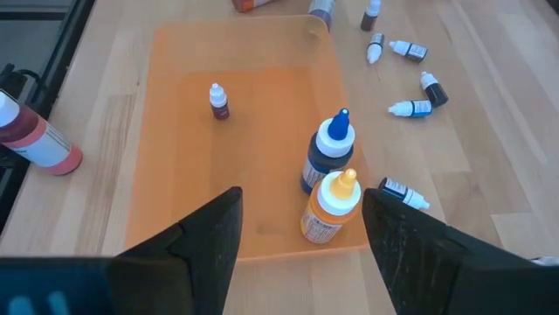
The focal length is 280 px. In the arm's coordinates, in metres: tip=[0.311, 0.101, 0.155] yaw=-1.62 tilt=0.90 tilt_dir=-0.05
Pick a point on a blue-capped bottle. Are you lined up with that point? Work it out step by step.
Blue-capped bottle: pixel (330, 153)
Where the gripper would land if it went straight down: (291, 274)
Offset right in the picture ≈ 0.028 m
Offset up in the picture ≈ 0.070 m
Picture right, in the arm's axes = (cos(yaw), sin(yaw)) = (cos(-1.62), sin(-1.62)) = (-0.049, -0.999)
Picture up, in the arm's axes = (-sin(yaw), cos(yaw)) = (0.999, -0.049)
Move = offset right × picture right + offset up × picture up = 0.028 × (-0.049, -0.999) + 0.070 × (0.999, -0.049) = (0.069, -0.031) m
Goal = tip + move = (0.311, 0.101) + (0.069, -0.031) = (0.380, 0.070) m
Distance to move = √(0.069² + (-0.031)²) = 0.076 m
Lined up (within 0.02 m)? 0.076 ≥ 0.02, so no
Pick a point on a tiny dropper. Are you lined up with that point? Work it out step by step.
Tiny dropper: pixel (217, 101)
Where the gripper would land if it went straight down: (291, 274)
Offset right in the picture ≈ -0.075 m
Offset up in the picture ≈ 0.162 m
Picture right, in the arm's axes = (cos(yaw), sin(yaw)) = (cos(-1.62), sin(-1.62)) = (-0.049, -0.999)
Picture up, in the arm's axes = (-sin(yaw), cos(yaw)) = (0.999, -0.049)
Move = offset right × picture right + offset up × picture up = -0.075 × (-0.049, -0.999) + 0.162 × (0.999, -0.049) = (0.166, 0.067) m
Goal = tip + move = (0.311, 0.101) + (0.166, 0.067) = (0.477, 0.168) m
Distance to move = √(0.166² + 0.067²) = 0.179 m
Lined up (within 0.02 m)? 0.179 ≥ 0.02, so no
